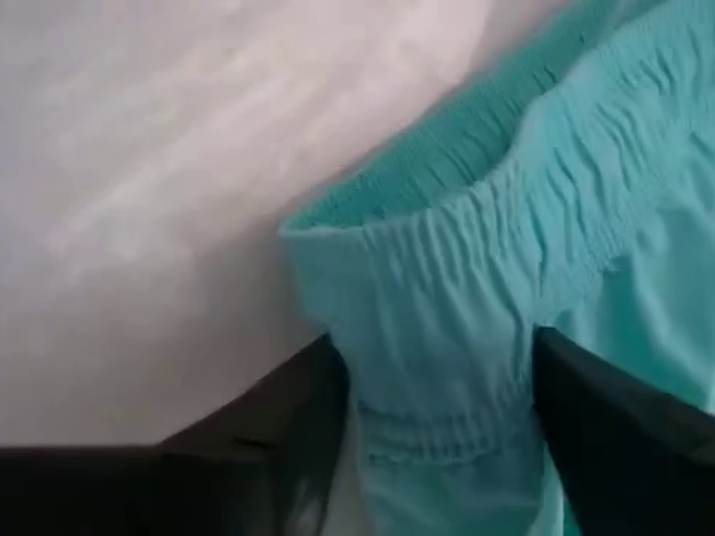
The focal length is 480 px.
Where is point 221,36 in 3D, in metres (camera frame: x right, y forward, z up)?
(-0.029, 0.104, 0.049)

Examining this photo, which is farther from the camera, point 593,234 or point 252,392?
point 593,234

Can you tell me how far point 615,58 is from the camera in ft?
0.418

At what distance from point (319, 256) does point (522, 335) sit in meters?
0.044

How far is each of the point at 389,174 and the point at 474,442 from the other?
65mm

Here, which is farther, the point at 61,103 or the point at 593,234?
the point at 593,234

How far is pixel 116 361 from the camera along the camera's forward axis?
92mm

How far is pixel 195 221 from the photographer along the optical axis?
0.332ft

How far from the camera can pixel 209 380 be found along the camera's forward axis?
10.3cm

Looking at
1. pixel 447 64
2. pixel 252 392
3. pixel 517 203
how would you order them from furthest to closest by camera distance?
pixel 447 64 > pixel 517 203 > pixel 252 392

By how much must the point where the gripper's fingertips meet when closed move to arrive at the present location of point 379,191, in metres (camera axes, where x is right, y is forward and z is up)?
(-0.013, 0.011, 0.038)

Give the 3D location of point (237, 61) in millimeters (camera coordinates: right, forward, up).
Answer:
(-26, 107, 45)

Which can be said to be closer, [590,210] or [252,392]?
[252,392]

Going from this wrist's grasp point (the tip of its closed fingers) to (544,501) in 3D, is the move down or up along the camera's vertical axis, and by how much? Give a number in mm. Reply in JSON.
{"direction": "down", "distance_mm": 29}

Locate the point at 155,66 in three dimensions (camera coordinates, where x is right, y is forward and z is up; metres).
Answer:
(-0.039, 0.097, 0.039)

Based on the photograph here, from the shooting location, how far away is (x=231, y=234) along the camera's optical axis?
0.106m

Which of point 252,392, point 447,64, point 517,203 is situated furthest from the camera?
point 447,64

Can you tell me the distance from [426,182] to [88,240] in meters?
0.074

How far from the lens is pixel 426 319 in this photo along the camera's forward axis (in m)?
0.093

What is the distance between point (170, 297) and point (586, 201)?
3.94 inches

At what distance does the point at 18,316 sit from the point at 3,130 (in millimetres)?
30

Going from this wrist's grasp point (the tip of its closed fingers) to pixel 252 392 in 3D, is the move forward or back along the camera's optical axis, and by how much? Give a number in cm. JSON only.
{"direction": "back", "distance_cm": 3.4}

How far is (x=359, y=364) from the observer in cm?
9.7

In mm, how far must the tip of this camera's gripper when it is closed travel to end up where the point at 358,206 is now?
39

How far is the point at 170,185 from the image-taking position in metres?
0.098

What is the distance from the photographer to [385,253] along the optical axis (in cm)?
9.4
